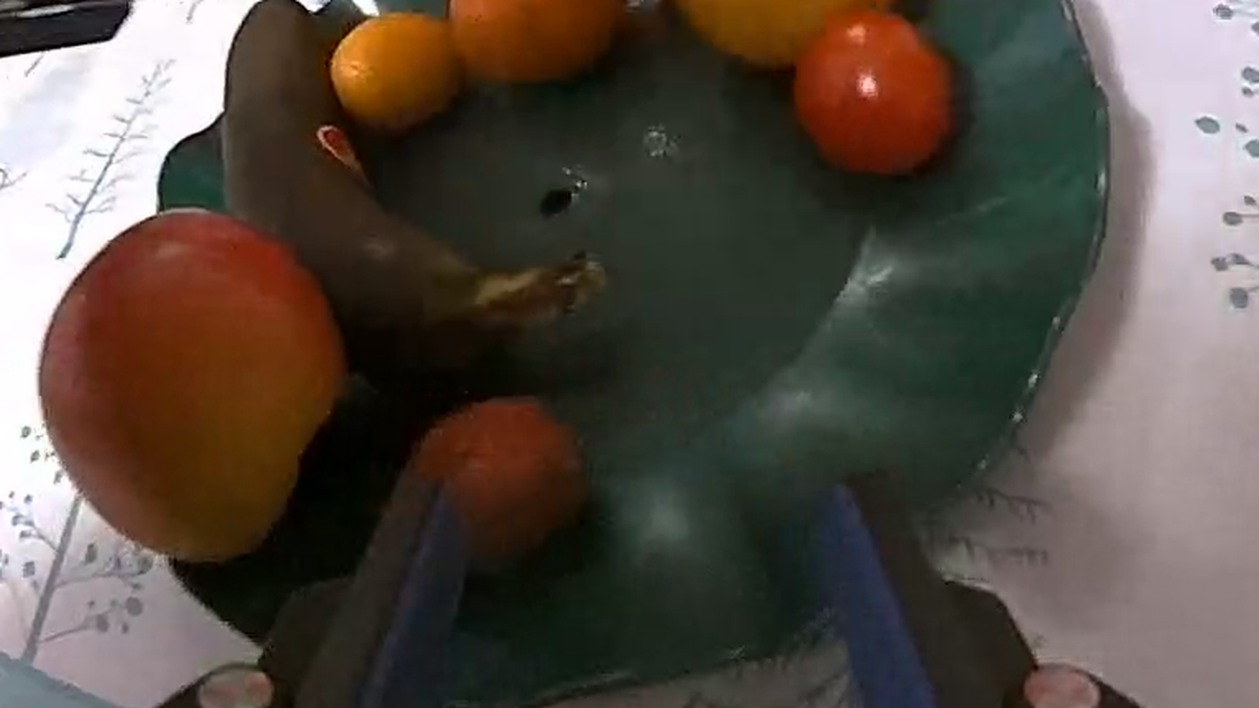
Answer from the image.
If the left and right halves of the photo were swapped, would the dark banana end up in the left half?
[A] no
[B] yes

A

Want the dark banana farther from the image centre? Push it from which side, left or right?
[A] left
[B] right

B

